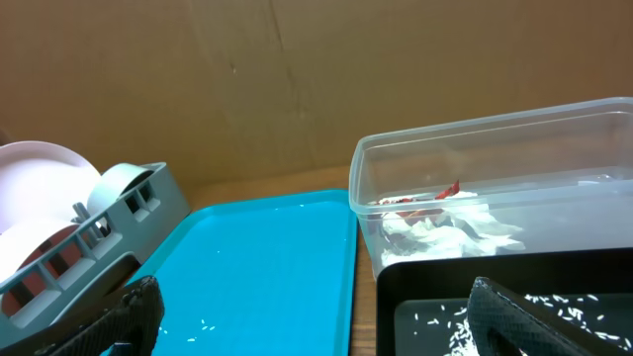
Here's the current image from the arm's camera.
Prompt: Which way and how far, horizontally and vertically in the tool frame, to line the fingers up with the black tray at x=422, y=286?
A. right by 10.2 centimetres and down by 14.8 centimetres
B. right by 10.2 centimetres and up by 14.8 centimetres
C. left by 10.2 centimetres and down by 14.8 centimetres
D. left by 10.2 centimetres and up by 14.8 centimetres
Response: A.

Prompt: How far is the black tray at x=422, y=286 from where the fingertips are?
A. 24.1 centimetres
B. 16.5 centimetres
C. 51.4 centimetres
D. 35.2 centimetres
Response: A.

